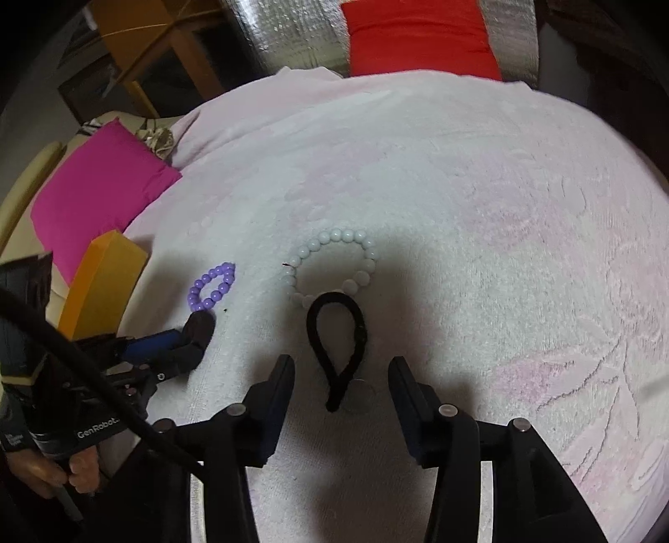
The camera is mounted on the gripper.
Identify whichever of the spot at pixel (375,181) and the spot at pixel (388,505) lies farther from the camera.
the spot at pixel (375,181)

Out of the spot at pixel (526,416) and the spot at pixel (512,169), which is closer in?
the spot at pixel (526,416)

whats closer to the camera the spot at pixel (181,105) or the spot at pixel (208,214)
the spot at pixel (208,214)

Between the spot at pixel (512,169) and the spot at pixel (208,214), what's the distance? In inches, please.
13.1 in

distance camera the spot at pixel (494,131)
In inches, please.
8.3 in

dist the spot at pixel (375,181) to the spot at pixel (494,131)? In inches, please.
6.8 in

